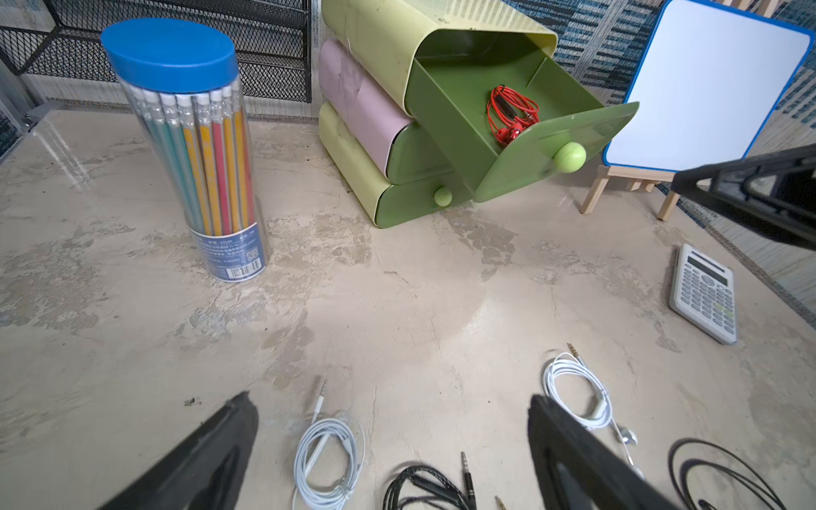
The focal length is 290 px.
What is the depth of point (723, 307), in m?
0.410
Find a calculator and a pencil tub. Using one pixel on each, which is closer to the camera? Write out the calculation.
Calculator: pixel (701, 300), depth ≈ 41.0 cm
Pencil tub: pixel (174, 62), depth ≈ 15.8 cm
Depths: 15.8 < 41.0
Closer: pencil tub
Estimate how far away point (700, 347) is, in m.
0.375
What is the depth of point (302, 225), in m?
0.369
